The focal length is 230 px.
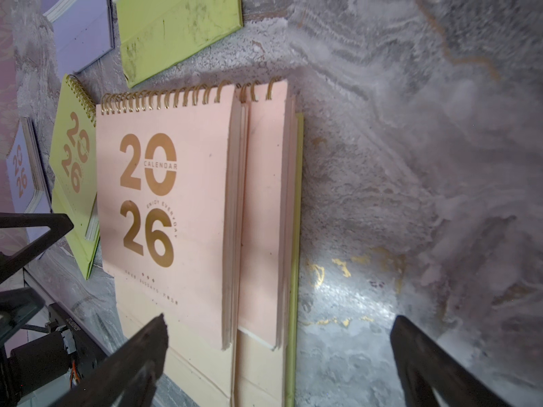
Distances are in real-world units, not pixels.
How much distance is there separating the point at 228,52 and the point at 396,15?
0.11 m

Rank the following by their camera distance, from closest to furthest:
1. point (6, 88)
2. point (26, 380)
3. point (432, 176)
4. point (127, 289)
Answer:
point (432, 176) < point (127, 289) < point (26, 380) < point (6, 88)

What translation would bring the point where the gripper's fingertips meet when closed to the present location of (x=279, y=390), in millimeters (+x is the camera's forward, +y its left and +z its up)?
(50, -3, -61)

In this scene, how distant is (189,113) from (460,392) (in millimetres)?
150

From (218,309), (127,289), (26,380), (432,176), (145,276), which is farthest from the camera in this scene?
(26,380)

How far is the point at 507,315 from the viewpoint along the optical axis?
0.10 m

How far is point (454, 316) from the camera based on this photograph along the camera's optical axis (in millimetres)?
106

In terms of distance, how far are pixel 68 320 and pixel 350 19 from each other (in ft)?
1.77

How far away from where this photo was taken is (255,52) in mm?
153

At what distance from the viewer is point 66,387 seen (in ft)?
1.25

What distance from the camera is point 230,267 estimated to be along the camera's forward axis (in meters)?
0.13

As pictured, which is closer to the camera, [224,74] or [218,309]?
[218,309]

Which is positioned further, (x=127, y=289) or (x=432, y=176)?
(x=127, y=289)

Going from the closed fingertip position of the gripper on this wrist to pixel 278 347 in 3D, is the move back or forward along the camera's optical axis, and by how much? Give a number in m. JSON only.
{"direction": "forward", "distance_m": 0.042}

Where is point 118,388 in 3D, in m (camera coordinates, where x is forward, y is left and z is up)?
(0.073, 0.048, -0.054)

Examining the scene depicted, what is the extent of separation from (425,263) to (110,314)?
14.48 inches

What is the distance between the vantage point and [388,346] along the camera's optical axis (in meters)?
0.12

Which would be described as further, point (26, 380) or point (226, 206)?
point (26, 380)

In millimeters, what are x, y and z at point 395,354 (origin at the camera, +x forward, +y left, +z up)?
(91, -49, -56)

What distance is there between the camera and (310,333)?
0.15 metres

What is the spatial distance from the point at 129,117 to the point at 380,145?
0.17 meters

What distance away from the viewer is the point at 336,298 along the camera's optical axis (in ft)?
0.45

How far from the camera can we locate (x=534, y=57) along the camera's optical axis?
85 mm

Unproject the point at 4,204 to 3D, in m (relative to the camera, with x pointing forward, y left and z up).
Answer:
(0.505, 0.579, -0.001)

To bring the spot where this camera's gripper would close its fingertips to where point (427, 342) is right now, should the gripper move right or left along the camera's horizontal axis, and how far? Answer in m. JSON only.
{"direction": "right", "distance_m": 0.051}

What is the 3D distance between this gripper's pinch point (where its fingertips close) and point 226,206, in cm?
5.8

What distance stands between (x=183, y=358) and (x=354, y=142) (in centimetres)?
19.2
